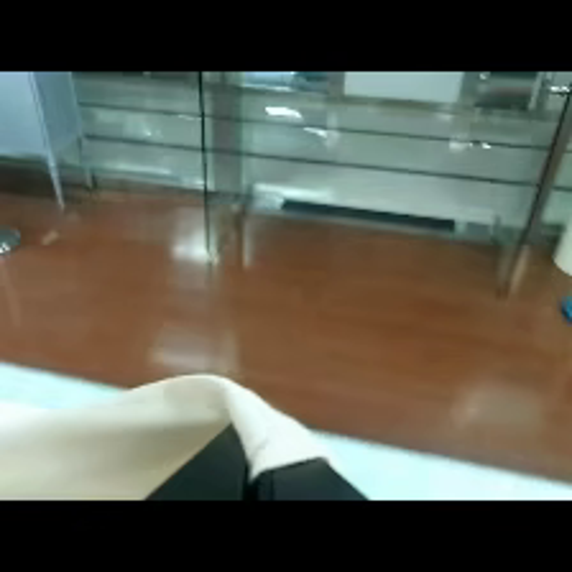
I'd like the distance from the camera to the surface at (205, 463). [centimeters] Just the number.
15.1

